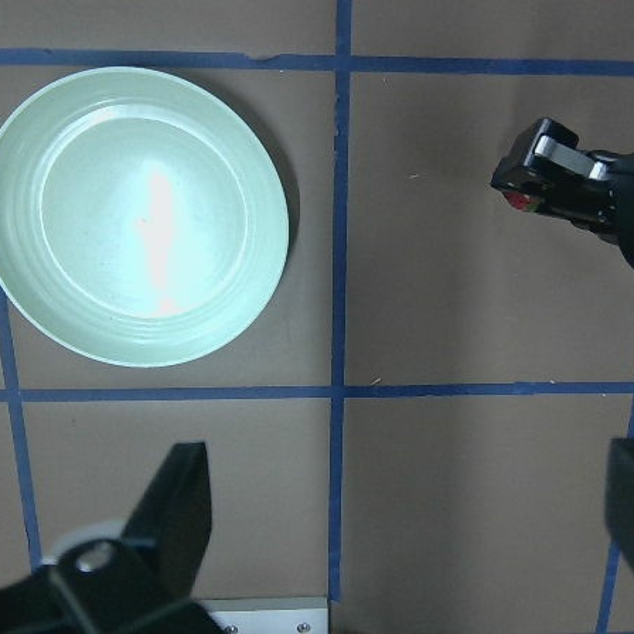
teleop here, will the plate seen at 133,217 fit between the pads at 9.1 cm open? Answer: no
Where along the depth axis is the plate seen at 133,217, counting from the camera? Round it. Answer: About 45 cm from the camera.
